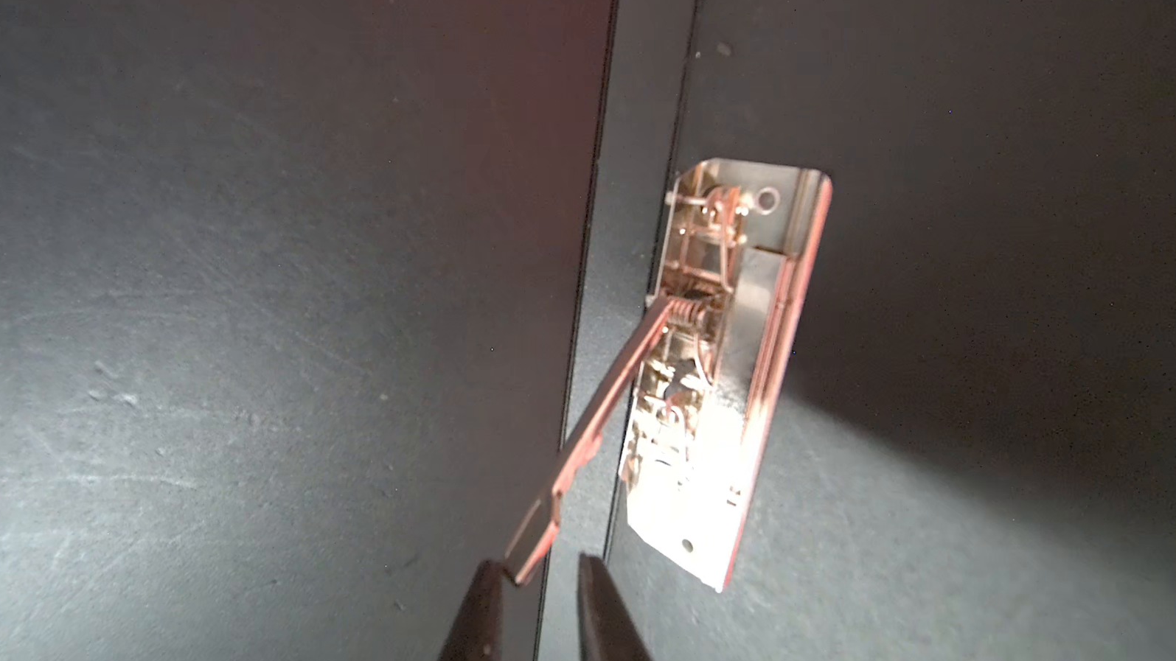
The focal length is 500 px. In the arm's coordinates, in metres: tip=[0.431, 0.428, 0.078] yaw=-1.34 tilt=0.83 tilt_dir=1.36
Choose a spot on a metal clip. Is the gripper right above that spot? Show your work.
Metal clip: at (718, 383)
Where the gripper would land: (675, 479)
Gap right in the picture ~ 0.011 m
Gap up in the picture ~ 0.028 m
Picture right, in the arm's axes = (cos(yaw), sin(yaw)) = (cos(-1.34), sin(-1.34)) = (0.229, -0.973)
Picture up, in the arm's axes = (-sin(yaw), cos(yaw)) = (0.973, 0.229)
Move = gap right * picture right + gap up * picture up = 0.011 * (0.229, -0.973) + 0.028 * (0.973, 0.229) = (0.030, -0.004) m
Goal = tip + move = (0.431, 0.428) + (0.030, -0.004) = (0.461, 0.424) m
Distance to move = sqrt(0.030**2 + (-0.004)**2) = 0.030 m
Lined up (within 0.02 m)? 0.030 >= 0.02, so no
